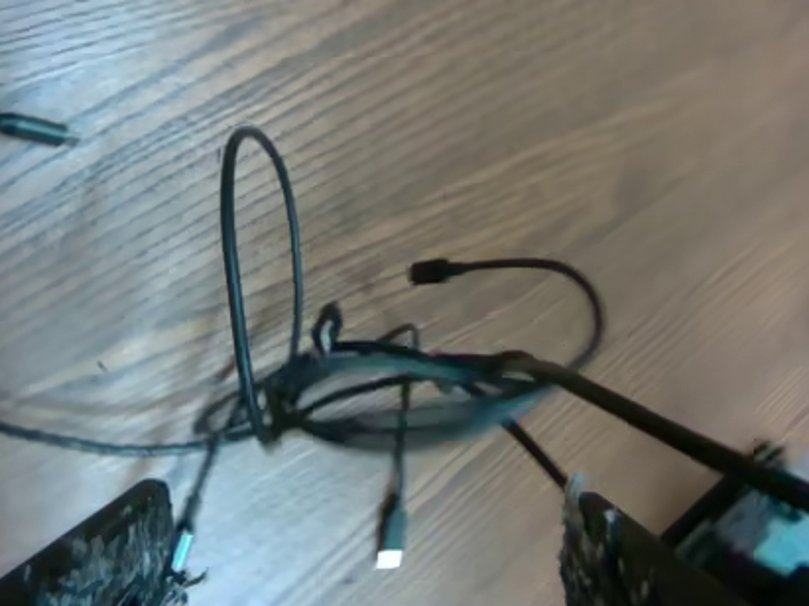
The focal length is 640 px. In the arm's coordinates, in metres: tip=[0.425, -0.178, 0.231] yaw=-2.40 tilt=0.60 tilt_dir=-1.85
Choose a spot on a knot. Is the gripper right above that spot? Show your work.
Knot: pixel (376, 380)
Where the gripper would land: (119, 292)
Offset right in the picture ~ 0.141 m
Offset up in the picture ~ -0.063 m
Picture right, in the arm's axes = (cos(yaw), sin(yaw)) = (cos(-2.40), sin(-2.40)) = (-0.737, -0.675)
Picture up, in the arm's axes = (-sin(yaw), cos(yaw)) = (0.675, -0.737)
Move = offset right * picture right + offset up * picture up = 0.141 * (-0.737, -0.675) + (-0.063) * (0.675, -0.737) = (-0.146, -0.049) m
New position = tip + move = (0.425, -0.178) + (-0.146, -0.049) = (0.279, -0.227) m
Distance to move = sqrt((-0.146)**2 + (-0.049)**2) = 0.154 m
Lined up (within 0.02 m)? 0.154 >= 0.02, so no
